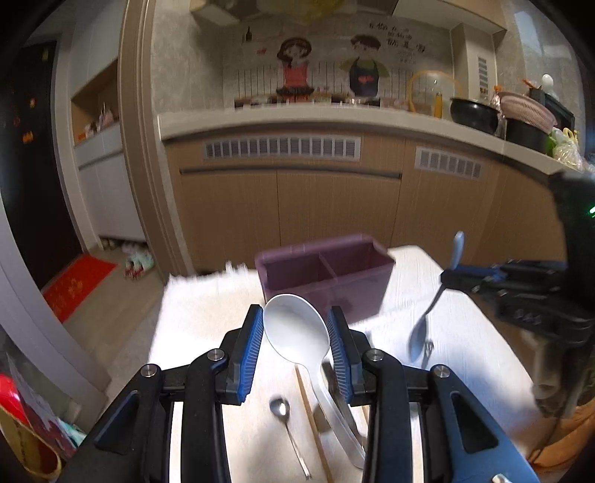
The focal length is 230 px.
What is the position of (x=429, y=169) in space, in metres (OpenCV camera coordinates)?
(0.459, -0.288, 0.658)

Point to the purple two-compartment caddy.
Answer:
[327, 275]

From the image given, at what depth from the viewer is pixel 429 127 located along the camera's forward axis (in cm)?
55.8

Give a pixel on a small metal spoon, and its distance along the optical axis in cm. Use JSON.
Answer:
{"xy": [281, 407], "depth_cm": 23.6}

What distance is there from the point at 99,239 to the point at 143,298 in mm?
1092

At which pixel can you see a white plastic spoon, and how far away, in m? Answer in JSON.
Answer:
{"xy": [297, 327], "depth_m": 0.126}

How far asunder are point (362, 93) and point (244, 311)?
124.2 centimetres

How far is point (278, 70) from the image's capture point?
1.01 meters

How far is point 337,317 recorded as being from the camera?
10.5 centimetres

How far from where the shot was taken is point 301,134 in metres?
0.70

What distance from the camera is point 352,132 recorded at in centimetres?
65.7

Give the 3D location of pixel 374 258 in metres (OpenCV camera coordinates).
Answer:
(0.124, 0.009, 0.348)

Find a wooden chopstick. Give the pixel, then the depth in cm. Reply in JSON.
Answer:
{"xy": [308, 408], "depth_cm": 23.3}

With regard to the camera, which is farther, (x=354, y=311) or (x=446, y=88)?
(x=446, y=88)

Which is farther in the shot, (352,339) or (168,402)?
(352,339)

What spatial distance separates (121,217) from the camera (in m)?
1.31

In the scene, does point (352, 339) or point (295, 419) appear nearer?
point (352, 339)

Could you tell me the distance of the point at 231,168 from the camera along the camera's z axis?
0.81m

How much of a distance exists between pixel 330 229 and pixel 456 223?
0.51 metres

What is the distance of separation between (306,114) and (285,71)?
2.324 feet

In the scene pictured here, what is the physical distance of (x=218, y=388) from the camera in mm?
63

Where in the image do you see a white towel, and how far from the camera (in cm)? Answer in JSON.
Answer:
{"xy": [208, 308], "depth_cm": 37.7}
